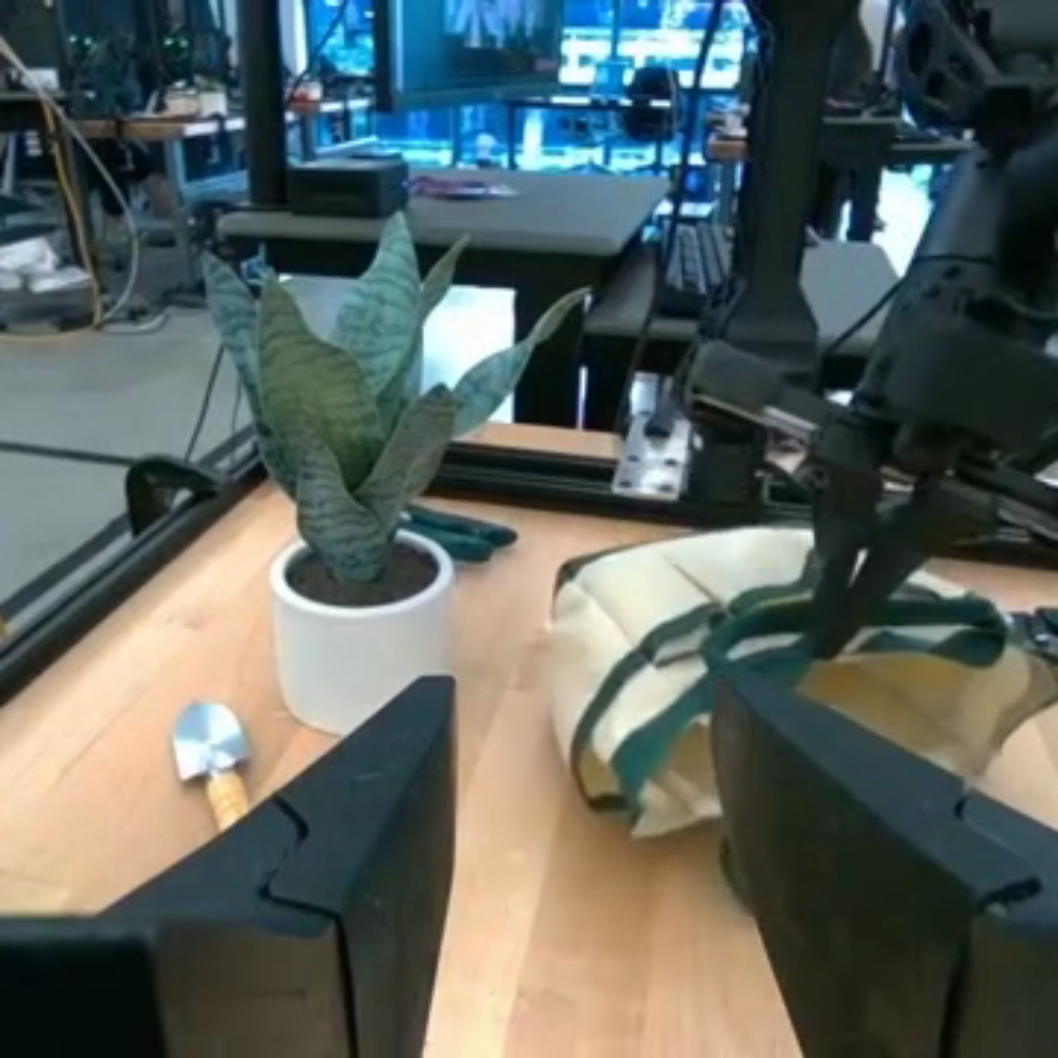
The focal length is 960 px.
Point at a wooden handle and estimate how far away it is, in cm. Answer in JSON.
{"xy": [224, 783], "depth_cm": 43.3}
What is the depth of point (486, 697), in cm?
51.7
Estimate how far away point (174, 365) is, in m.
3.769
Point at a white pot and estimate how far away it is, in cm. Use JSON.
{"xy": [354, 656], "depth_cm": 46.3}
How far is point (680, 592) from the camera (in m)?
0.427
